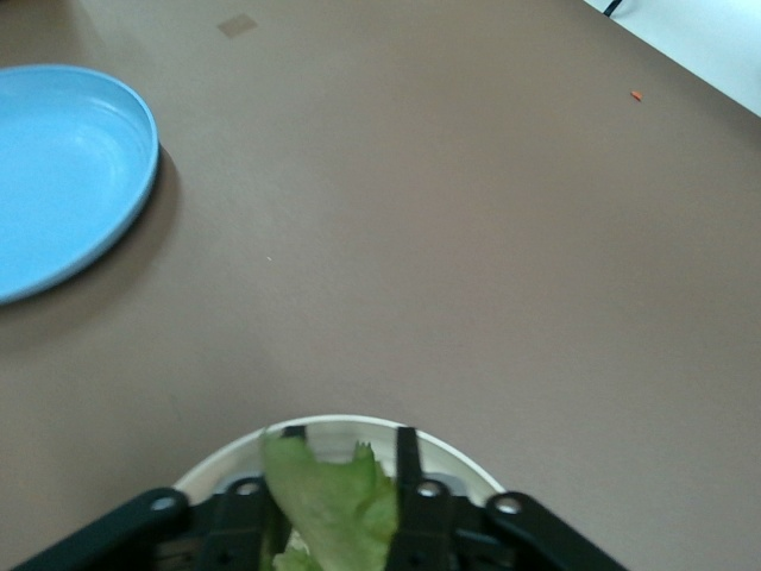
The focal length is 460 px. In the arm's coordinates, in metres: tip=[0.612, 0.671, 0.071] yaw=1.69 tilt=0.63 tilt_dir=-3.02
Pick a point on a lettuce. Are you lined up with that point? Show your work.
Lettuce: at (339, 506)
Spot straight below the gripper: (353, 455)
Offset right in the image ≈ -0.002 m
Offset up in the image ≈ -0.019 m
Image right, in the arm's axes = (cos(yaw), sin(yaw)) = (cos(1.69), sin(1.69)) = (-0.119, 0.993)
Image up, in the arm's axes = (-sin(yaw), cos(yaw)) = (-0.993, -0.119)
Move = offset right · image right + offset up · image up = -0.002 · (-0.119, 0.993) + (-0.019) · (-0.993, -0.119) = (0.019, 0.000) m
New position = tip + move = (0.612, 0.671) + (0.019, 0.000) = (0.631, 0.671) m
Length of the move = √(0.019² + 0.000²) = 0.019 m
Lined up (within 0.02 m)? 0.019 < 0.02, so yes
